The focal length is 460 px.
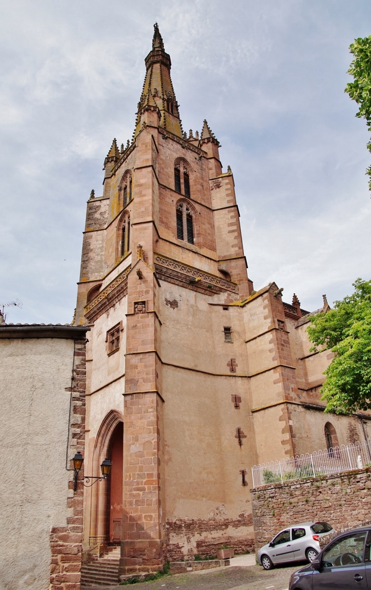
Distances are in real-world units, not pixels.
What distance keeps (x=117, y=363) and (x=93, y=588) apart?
7813mm

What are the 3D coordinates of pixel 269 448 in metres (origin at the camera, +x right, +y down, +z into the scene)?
(3.27, 5.97, 17.78)

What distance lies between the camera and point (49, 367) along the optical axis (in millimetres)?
10195

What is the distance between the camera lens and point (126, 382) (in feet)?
53.1

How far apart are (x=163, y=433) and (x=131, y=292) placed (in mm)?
5463

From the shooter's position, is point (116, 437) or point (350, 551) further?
point (116, 437)

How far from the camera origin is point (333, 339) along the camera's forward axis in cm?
1730

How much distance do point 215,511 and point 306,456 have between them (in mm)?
3826

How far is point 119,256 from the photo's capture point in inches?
936

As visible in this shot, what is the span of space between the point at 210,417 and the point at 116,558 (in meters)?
5.87

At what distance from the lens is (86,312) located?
22.8 metres

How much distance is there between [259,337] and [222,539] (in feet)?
26.5

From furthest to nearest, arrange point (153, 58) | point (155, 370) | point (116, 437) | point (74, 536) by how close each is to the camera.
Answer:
point (153, 58)
point (116, 437)
point (155, 370)
point (74, 536)

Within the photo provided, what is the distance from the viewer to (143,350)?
653 inches

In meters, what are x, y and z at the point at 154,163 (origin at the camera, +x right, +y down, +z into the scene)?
(-1.58, -6.74, 23.48)

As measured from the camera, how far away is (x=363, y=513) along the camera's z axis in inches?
457

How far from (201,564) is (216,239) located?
51.0 feet

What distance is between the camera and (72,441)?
375 inches

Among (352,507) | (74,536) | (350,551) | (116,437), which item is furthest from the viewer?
(116,437)

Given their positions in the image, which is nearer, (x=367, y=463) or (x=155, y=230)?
(x=367, y=463)

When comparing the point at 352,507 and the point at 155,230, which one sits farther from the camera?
the point at 155,230

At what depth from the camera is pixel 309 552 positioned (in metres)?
11.0

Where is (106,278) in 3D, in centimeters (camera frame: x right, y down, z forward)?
(-401, -84, 2339)
